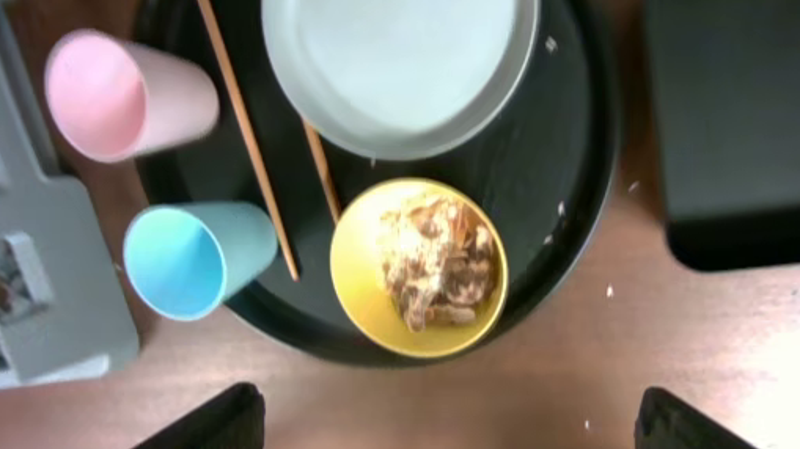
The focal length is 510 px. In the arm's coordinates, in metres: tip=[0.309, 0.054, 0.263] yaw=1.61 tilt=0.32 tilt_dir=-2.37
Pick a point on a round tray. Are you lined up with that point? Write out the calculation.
Round tray: pixel (533, 168)
Where the gripper would land: (533, 202)
Offset right in the picture: about -0.001 m
Offset up in the picture: about 0.023 m
Picture right, in the arm's axes = (cos(yaw), sin(yaw)) = (cos(1.61), sin(1.61)) = (-0.039, 0.999)
Picture up, in the arm's axes = (-sin(yaw), cos(yaw)) = (-0.999, -0.039)
Move = offset right * picture right + offset up * picture up = -0.001 * (-0.039, 0.999) + 0.023 * (-0.999, -0.039) = (-0.023, -0.002) m
Target = tip + move = (0.309, 0.054) + (-0.023, -0.002) = (0.286, 0.052) m
Length of the move = sqrt((-0.023)^2 + (-0.002)^2) = 0.023 m
Lined up (within 0.02 m)? 0.023 >= 0.02, so no
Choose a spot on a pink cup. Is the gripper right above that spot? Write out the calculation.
Pink cup: pixel (131, 98)
Where the gripper would land: (533, 202)
Offset right in the picture: about -0.279 m
Offset up in the picture: about 0.071 m
Picture right, in the arm's axes = (cos(yaw), sin(yaw)) = (cos(1.61), sin(1.61)) = (-0.039, 0.999)
Picture up, in the arm's axes = (-sin(yaw), cos(yaw)) = (-0.999, -0.039)
Move = offset right * picture right + offset up * picture up = -0.279 * (-0.039, 0.999) + 0.071 * (-0.999, -0.039) = (-0.060, -0.281) m
Target = tip + move = (0.309, 0.054) + (-0.060, -0.281) = (0.249, -0.227) m
Length of the move = sqrt((-0.060)^2 + (-0.281)^2) = 0.287 m
Lined up (within 0.02 m)? 0.287 >= 0.02, so no
